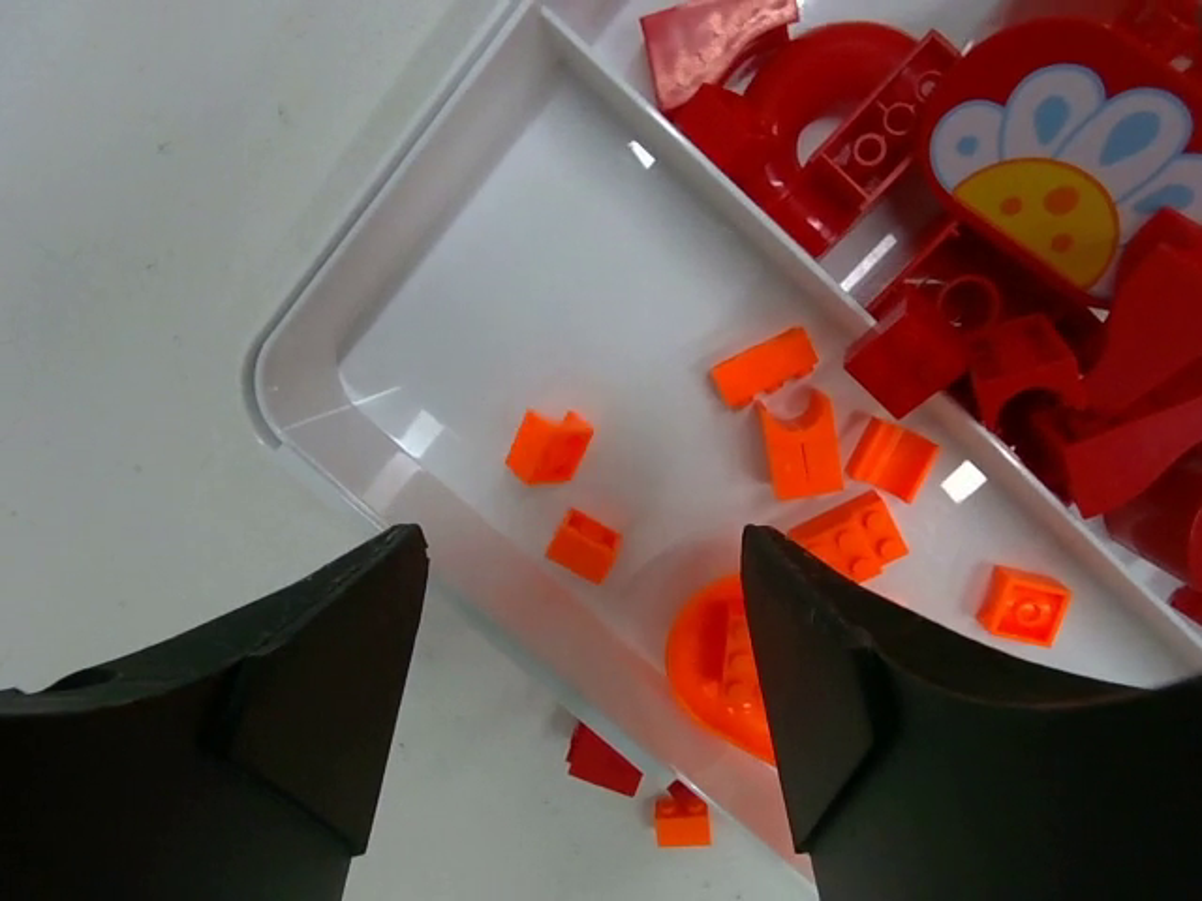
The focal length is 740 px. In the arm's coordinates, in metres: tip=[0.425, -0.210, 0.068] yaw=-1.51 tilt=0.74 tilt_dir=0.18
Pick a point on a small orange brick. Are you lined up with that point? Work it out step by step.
Small orange brick: at (785, 357)
Where the gripper would land if lowered vertically: (602, 496)
Gap right in the image ~ 0.044 m
Gap up in the image ~ 0.036 m
Image right, in the arm's axes = (cos(yaw), sin(yaw)) = (cos(-1.51), sin(-1.51)) = (0.061, -0.998)
Image up, in the arm's axes = (-sin(yaw), cos(yaw)) = (0.998, 0.061)
Move = gap right * image right + gap up * image up = 0.044 * (0.061, -0.998) + 0.036 * (0.998, 0.061) = (0.039, -0.042) m
New position = tip + move = (0.425, -0.210) + (0.039, -0.042) = (0.464, -0.252) m
Length of the move = sqrt(0.039**2 + (-0.042)**2) = 0.057 m
Lined up (within 0.02 m)? 0.057 >= 0.02, so no
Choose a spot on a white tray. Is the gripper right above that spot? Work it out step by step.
White tray: at (549, 258)
Where the gripper would land if lowered vertically: (602, 496)
Gap right in the image ~ -0.013 m
Gap up in the image ~ 0.061 m
Image right, in the arm's axes = (cos(yaw), sin(yaw)) = (cos(-1.51), sin(-1.51)) = (0.061, -0.998)
Image up, in the arm's axes = (-sin(yaw), cos(yaw)) = (0.998, 0.061)
Move = gap right * image right + gap up * image up = -0.013 * (0.061, -0.998) + 0.061 * (0.998, 0.061) = (0.060, 0.017) m
New position = tip + move = (0.425, -0.210) + (0.060, 0.017) = (0.485, -0.193) m
Length of the move = sqrt(0.060**2 + 0.017**2) = 0.062 m
Lined up (within 0.02 m)? 0.062 >= 0.02, so no
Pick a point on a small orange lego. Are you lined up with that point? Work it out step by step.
Small orange lego: at (1024, 609)
Where the gripper would land if lowered vertically: (602, 496)
Gap right in the image ~ 0.107 m
Gap up in the image ~ -0.027 m
Image right, in the arm's axes = (cos(yaw), sin(yaw)) = (cos(-1.51), sin(-1.51)) = (0.061, -0.998)
Image up, in the arm's axes = (-sin(yaw), cos(yaw)) = (0.998, 0.061)
Move = gap right * image right + gap up * image up = 0.107 * (0.061, -0.998) + (-0.027) * (0.998, 0.061) = (-0.020, -0.108) m
New position = tip + move = (0.425, -0.210) + (-0.020, -0.108) = (0.405, -0.318) m
Length of the move = sqrt((-0.020)**2 + (-0.108)**2) = 0.110 m
Lined up (within 0.02 m)? 0.110 >= 0.02, so no
